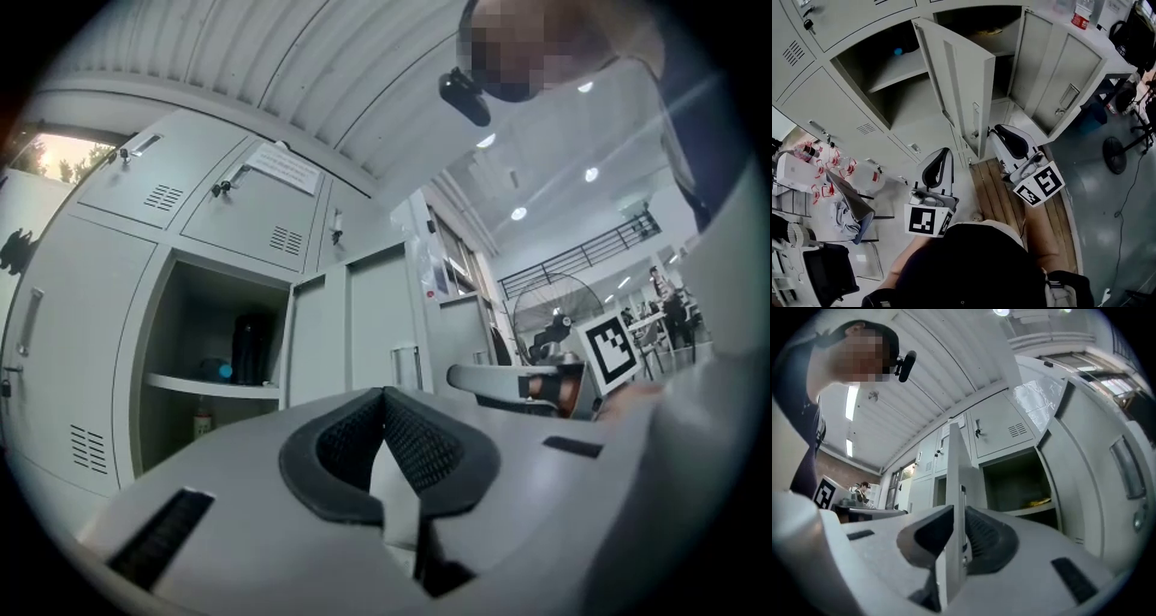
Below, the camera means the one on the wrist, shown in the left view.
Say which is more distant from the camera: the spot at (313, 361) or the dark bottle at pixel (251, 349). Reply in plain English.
Comparing the dark bottle at pixel (251, 349) and the spot at (313, 361), the more distant object is the dark bottle at pixel (251, 349).
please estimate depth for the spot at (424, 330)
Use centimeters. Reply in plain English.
The distance from the camera to the spot at (424, 330) is 19.5 cm.
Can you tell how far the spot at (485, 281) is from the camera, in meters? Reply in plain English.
The camera is separated from the spot at (485, 281) by 5.234 m.
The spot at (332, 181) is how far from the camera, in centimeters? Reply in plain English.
The depth of the spot at (332, 181) is 55.8 cm.
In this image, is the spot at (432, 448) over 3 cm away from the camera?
Yes
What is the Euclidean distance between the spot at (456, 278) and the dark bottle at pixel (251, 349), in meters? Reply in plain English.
In the real scene, the spot at (456, 278) and the dark bottle at pixel (251, 349) are separated by 3.463 m, point to point.
